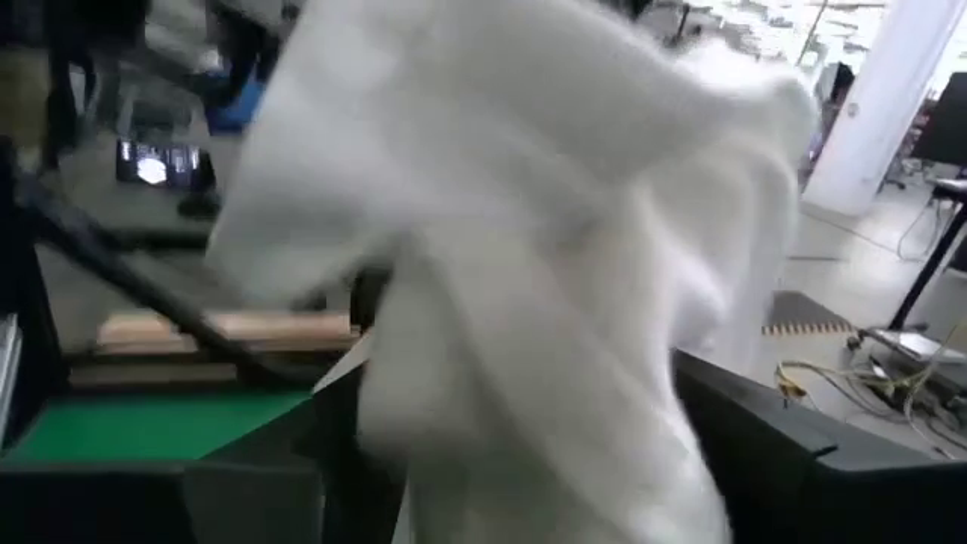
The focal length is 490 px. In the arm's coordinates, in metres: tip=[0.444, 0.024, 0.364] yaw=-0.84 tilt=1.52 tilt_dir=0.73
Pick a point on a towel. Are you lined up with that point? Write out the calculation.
Towel: pixel (528, 227)
Where the gripper would land, going straight down: (537, 358)
Offset right in the picture ≈ -0.009 m
Offset up in the picture ≈ -0.013 m (measured in the arm's xy plane; from this camera angle, the point appears above the landing spot)
Picture right, in the arm's axes = (cos(yaw), sin(yaw)) = (cos(-0.84), sin(-0.84)) = (0.667, -0.745)
Picture up, in the arm's axes = (-sin(yaw), cos(yaw)) = (0.745, 0.667)
Move = offset right × picture right + offset up × picture up = -0.009 × (0.667, -0.745) + (-0.013) × (0.745, 0.667) = (-0.016, -0.002) m
New position = tip + move = (0.444, 0.024) + (-0.016, -0.002) = (0.428, 0.022) m
Distance to move = √((-0.016)² + (-0.002)²) = 0.016 m
Lined up (within 0.02 m)? 0.016 < 0.02, so yes
